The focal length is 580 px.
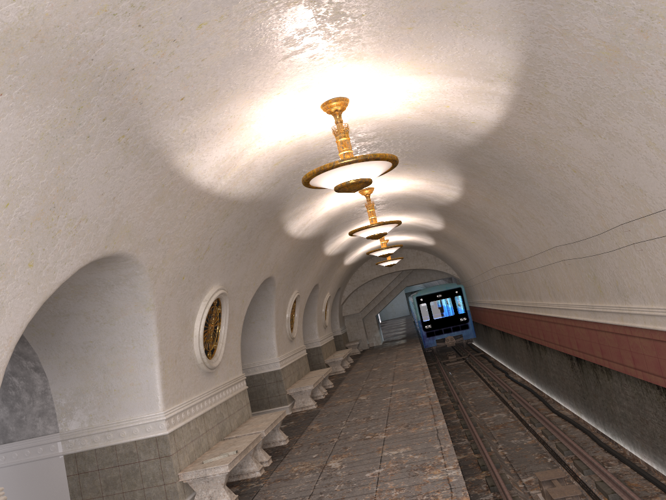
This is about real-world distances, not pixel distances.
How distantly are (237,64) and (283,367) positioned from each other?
915cm

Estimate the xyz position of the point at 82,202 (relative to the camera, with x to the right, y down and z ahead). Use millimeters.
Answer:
(-1905, -363, 4383)

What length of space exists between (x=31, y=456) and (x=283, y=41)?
18.4ft

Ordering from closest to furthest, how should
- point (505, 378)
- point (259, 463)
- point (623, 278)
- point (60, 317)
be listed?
point (60, 317) → point (623, 278) → point (259, 463) → point (505, 378)

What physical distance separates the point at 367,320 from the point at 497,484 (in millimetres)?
19196

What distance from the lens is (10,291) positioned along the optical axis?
13.1 feet

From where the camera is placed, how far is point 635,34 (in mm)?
3636

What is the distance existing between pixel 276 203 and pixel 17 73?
5.47 metres

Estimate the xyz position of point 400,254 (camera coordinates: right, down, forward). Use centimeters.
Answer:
(293, 18, 2487)

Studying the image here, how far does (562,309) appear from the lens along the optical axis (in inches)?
395

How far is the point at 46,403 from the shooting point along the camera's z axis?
6771 mm

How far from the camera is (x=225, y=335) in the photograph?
878 centimetres

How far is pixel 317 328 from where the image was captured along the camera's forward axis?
18511 mm

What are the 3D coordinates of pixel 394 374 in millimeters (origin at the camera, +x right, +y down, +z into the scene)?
(1616, 3274, 15161)

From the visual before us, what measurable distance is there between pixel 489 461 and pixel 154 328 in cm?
551

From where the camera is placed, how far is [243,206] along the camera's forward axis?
7534mm

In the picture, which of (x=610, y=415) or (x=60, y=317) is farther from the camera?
(x=610, y=415)

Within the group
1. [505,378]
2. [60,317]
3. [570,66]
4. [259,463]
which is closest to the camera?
[570,66]

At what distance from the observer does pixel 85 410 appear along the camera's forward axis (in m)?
6.71

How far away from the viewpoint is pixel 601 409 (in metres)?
9.46

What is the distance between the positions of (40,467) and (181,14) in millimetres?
5647

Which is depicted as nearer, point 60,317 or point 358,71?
point 358,71

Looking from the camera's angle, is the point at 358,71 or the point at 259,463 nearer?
the point at 358,71
